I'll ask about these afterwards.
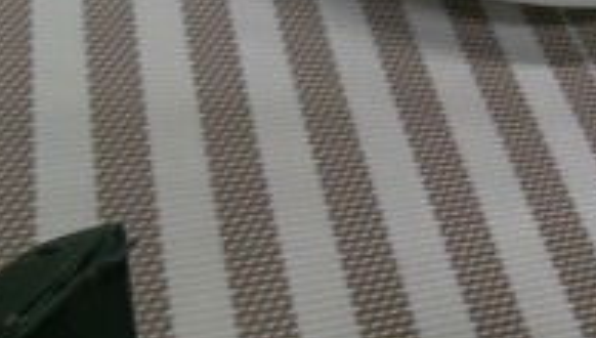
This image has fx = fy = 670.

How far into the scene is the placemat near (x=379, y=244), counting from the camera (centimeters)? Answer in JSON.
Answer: {"value_cm": 13.7}
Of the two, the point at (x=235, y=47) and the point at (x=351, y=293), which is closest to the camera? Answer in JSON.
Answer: {"value": "point at (x=351, y=293)"}
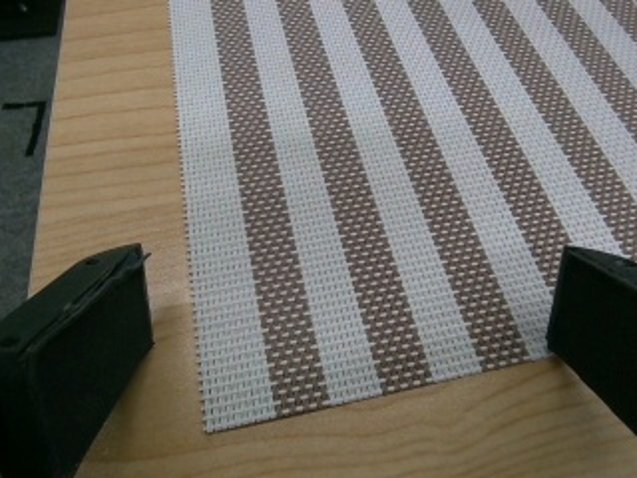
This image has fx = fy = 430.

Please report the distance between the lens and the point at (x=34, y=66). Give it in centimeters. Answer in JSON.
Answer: {"value_cm": 103.0}
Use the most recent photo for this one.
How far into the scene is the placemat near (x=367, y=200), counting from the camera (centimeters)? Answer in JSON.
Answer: {"value_cm": 11.3}
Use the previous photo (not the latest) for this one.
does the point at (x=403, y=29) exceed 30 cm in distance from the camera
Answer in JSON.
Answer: {"value": false}
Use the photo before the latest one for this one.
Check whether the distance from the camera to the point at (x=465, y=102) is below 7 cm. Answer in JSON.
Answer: {"value": false}
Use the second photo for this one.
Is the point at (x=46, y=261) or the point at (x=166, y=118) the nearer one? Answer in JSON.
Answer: {"value": "point at (x=46, y=261)"}
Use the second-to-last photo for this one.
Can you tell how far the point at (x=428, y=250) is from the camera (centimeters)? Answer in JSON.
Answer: {"value_cm": 13.7}
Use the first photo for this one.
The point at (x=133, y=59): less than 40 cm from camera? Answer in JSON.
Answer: {"value": true}
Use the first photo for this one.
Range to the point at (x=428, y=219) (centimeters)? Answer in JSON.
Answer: {"value_cm": 14.1}
